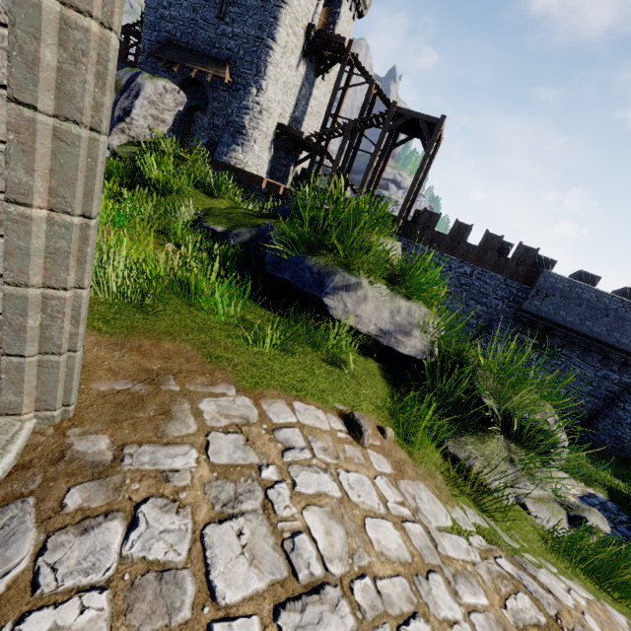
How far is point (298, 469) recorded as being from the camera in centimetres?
203

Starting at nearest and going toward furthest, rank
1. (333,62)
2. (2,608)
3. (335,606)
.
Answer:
(2,608)
(335,606)
(333,62)

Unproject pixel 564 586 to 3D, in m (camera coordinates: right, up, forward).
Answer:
(2.01, -2.19, 2.55)

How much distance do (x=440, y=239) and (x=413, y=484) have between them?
2007 centimetres

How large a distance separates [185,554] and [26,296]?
133 cm

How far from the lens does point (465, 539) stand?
2529mm

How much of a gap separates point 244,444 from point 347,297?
8.18ft

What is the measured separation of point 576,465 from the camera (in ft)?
42.0

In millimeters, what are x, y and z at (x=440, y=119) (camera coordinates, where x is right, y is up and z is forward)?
(7109, 11156, 17984)

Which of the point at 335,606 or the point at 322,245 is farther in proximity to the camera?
the point at 322,245

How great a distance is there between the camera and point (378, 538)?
1.91 m

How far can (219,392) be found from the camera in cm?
241

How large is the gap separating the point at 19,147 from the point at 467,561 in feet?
11.4

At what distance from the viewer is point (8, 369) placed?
1.50 m

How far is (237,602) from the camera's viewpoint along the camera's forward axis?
1.29 meters

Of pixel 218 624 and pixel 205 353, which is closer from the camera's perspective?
pixel 218 624

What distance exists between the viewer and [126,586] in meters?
1.21

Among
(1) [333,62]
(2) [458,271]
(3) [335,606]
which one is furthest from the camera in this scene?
(1) [333,62]

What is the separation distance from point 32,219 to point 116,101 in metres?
11.5

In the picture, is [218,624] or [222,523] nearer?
[218,624]

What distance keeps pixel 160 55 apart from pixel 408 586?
2700 centimetres

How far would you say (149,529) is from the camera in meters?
1.41

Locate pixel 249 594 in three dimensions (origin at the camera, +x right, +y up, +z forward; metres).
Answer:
(-0.28, -1.18, 1.33)
